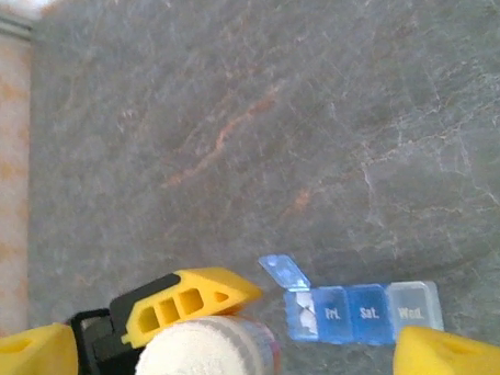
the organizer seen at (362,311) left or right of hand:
Right
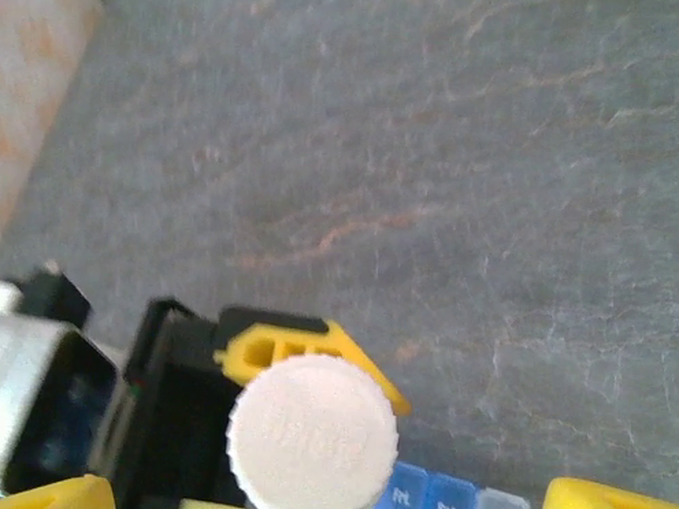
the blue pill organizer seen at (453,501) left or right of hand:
Right
